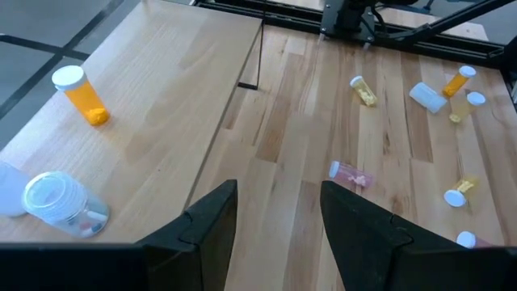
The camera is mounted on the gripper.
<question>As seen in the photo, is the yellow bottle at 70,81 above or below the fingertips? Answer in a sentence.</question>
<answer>The yellow bottle at 70,81 appears above the fingertips in the photo.</answer>
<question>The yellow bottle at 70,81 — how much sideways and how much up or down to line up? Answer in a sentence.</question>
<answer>Before approaching the yellow bottle at 70,81, the arm must first move 7.1 in left and 1.3 in up.</answer>
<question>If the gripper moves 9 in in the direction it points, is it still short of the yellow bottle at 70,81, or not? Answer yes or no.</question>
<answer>No.</answer>
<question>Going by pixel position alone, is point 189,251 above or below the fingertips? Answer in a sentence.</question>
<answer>In the shot, point 189,251 is below the fingertips.</answer>
